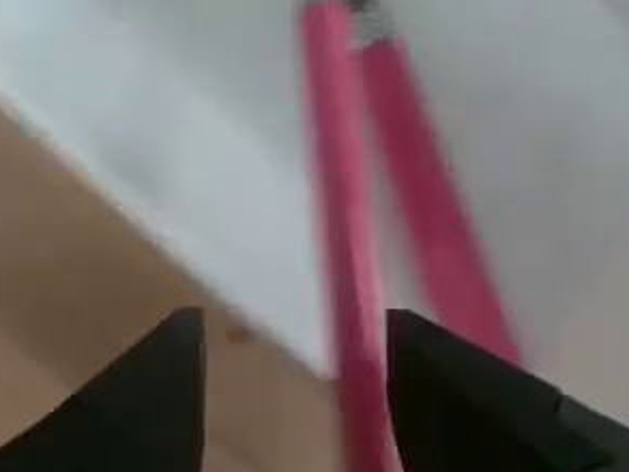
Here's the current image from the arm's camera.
the surface at (46, 402) depth from viewpoint (centimeters) = 17.5
the surface at (224, 470) z distance from camera (centimeters) = 18.6
depth gap the surface at (389, 226) vs the surface at (445, 417) (centimeters) = 10.8
camera-to-surface at (456, 438) distance (centimeters) = 8.2
depth of the surface at (441, 91) (centimeters) = 19.5
the surface at (439, 228) observed depth (centimeters) = 19.2
